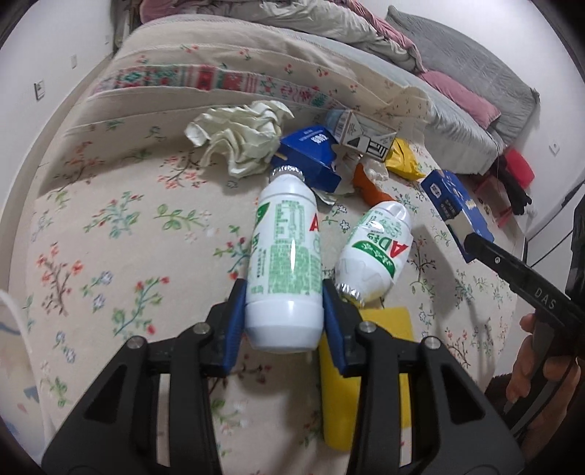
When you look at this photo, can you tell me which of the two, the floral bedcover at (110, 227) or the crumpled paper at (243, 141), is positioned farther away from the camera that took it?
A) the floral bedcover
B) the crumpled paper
B) the crumpled paper
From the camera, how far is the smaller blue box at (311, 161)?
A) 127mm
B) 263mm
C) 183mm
C) 183mm
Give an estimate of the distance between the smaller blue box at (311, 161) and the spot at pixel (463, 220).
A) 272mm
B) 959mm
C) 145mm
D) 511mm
C) 145mm
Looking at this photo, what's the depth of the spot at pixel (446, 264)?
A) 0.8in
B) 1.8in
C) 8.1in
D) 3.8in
C) 8.1in
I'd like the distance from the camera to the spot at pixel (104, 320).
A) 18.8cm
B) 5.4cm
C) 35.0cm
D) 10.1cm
D) 10.1cm
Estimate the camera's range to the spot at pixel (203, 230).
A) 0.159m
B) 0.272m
A) 0.159m
